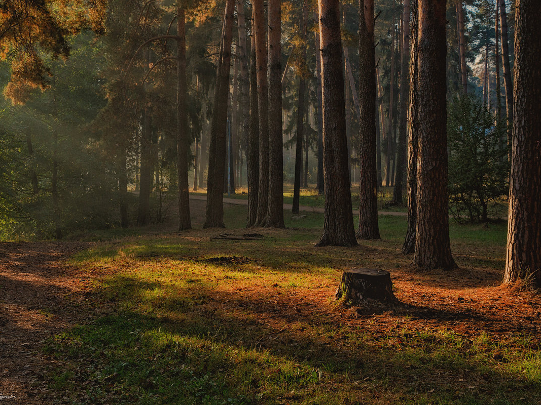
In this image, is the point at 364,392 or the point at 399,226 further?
the point at 399,226

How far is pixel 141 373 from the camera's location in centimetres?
429

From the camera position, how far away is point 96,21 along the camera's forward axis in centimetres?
1160

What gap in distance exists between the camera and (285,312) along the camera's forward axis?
222 inches

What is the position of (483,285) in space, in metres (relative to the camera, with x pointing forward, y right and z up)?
(6.72, 3.39, -1.32)

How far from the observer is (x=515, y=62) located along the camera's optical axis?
5.85 metres

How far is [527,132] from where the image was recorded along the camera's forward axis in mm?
5811

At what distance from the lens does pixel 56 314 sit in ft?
20.7

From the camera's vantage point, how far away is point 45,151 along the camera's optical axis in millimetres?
21756

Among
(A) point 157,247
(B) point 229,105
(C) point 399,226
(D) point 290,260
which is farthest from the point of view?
(B) point 229,105

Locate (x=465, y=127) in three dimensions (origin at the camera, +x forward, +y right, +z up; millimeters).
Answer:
(14840, 6840, 2626)

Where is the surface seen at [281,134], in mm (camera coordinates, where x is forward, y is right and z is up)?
(15688, 394, 2512)

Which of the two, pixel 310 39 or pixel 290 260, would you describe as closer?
pixel 290 260

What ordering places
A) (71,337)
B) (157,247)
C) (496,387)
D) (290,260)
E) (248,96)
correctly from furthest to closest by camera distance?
(248,96), (157,247), (290,260), (71,337), (496,387)

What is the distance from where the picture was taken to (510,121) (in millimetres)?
20697

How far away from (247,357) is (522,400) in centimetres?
249

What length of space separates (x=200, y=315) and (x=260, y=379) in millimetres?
1951

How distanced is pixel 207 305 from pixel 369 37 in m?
9.52

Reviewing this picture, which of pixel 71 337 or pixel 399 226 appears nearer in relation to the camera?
pixel 71 337

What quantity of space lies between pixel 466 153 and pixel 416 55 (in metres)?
7.07

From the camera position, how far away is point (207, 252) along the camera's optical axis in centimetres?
1053

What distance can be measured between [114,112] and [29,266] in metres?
9.85

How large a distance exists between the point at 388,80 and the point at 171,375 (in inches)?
1554
